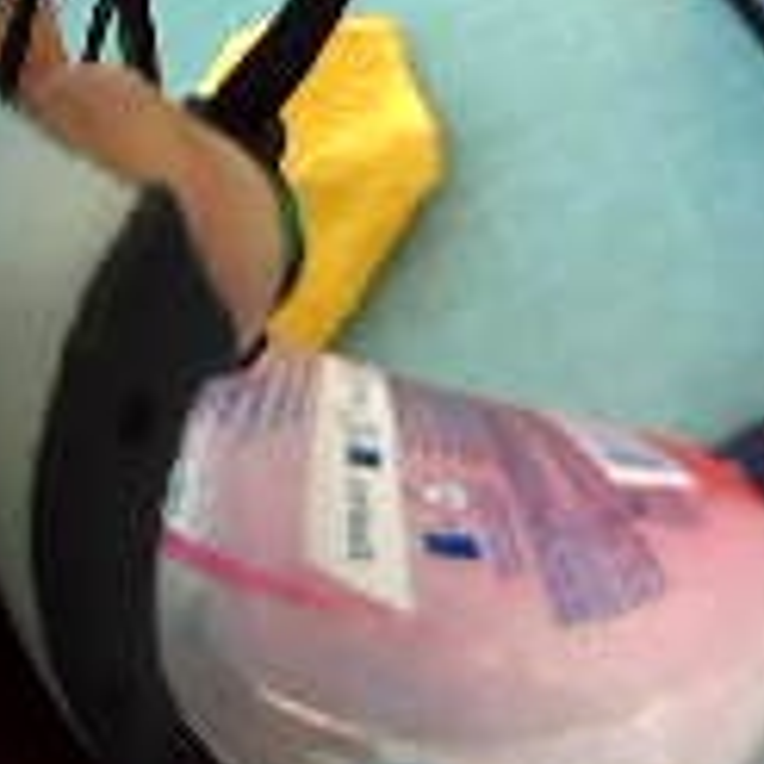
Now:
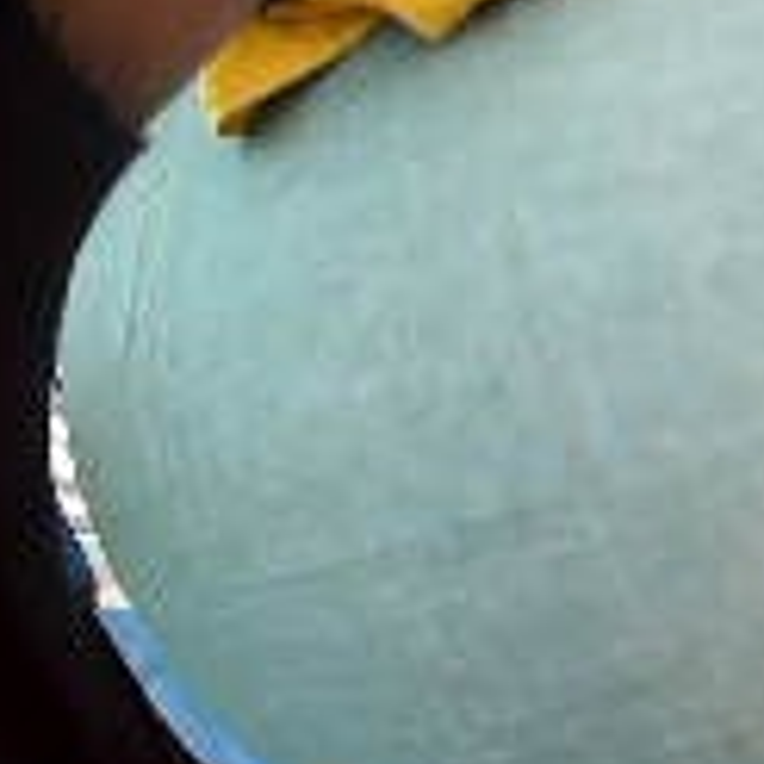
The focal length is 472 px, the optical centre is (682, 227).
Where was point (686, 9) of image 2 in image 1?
[501, 339]
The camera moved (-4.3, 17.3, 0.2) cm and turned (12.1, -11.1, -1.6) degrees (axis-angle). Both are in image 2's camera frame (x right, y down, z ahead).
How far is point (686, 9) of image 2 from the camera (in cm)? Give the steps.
Same point in image 1: (501, 339)
Lens distortion: too large to triangulate
Estimated depth ≈ 18.1 cm
